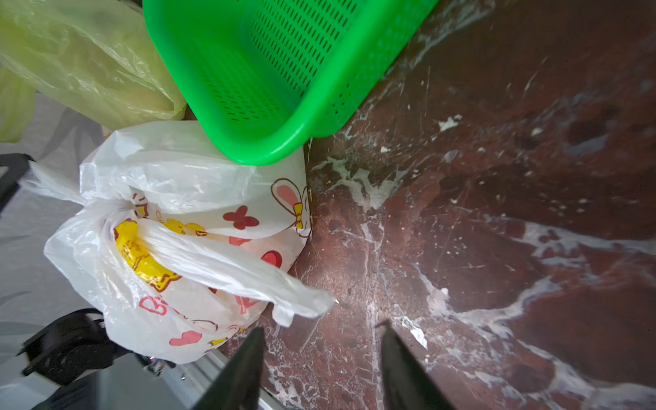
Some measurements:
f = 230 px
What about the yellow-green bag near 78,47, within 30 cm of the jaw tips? No
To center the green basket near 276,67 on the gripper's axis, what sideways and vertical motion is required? Left by 5.2 cm, up by 10.3 cm
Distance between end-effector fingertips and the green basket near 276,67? Around 26.3 cm
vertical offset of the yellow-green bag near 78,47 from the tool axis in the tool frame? Up by 12.4 cm
